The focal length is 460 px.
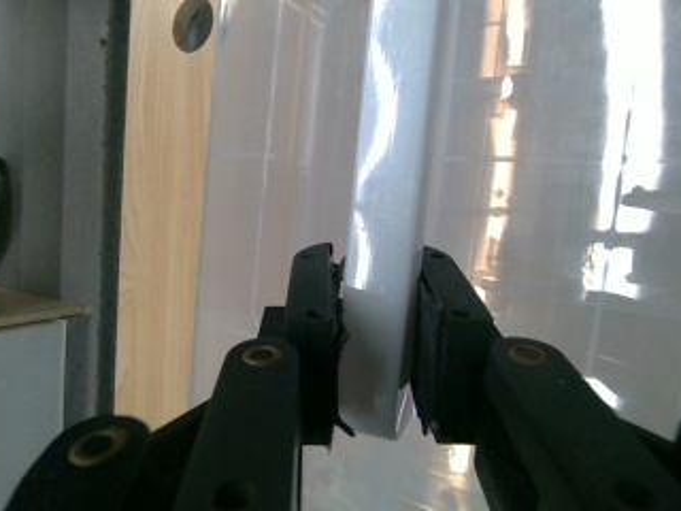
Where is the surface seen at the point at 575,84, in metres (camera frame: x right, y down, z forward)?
(0.137, -0.100, 0.273)

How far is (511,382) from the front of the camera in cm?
6.8

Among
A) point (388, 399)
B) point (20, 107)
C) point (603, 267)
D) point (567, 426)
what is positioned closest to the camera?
point (567, 426)

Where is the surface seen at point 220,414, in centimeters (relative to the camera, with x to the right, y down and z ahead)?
(-1.6, 2.1, 6.1)

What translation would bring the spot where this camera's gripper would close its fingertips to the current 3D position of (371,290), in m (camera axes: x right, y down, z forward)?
(0.000, 0.001, -0.021)

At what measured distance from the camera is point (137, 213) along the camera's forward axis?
1.443 feet

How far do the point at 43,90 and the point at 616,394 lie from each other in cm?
172.0

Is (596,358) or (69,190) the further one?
(69,190)

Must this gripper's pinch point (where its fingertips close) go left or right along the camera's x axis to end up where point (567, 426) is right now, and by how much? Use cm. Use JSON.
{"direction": "right", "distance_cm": 2.3}

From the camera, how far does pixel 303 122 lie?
35.0 cm

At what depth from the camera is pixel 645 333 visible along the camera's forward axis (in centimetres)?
26.2

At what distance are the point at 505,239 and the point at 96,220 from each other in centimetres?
133.8

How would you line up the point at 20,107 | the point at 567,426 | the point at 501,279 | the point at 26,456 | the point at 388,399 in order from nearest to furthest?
the point at 567,426 → the point at 388,399 → the point at 501,279 → the point at 26,456 → the point at 20,107

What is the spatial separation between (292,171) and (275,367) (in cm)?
29.9

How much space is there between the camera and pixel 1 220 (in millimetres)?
1564

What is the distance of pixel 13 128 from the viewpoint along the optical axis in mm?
1513

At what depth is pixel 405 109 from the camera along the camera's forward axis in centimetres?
8.8

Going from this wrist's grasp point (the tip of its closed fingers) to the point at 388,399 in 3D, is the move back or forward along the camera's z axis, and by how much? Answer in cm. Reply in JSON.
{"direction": "back", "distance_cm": 2.1}

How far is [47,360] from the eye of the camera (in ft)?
4.241

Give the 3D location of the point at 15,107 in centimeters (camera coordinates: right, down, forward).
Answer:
(-110.0, -50.2, 150.0)

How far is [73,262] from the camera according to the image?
1396mm

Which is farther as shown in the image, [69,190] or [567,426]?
[69,190]

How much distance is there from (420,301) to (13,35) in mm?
1946

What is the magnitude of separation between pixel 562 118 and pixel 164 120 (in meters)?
0.330

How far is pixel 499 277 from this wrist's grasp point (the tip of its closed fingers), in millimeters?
206

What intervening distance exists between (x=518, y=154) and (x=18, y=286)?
175.7cm

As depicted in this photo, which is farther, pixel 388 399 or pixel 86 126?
pixel 86 126
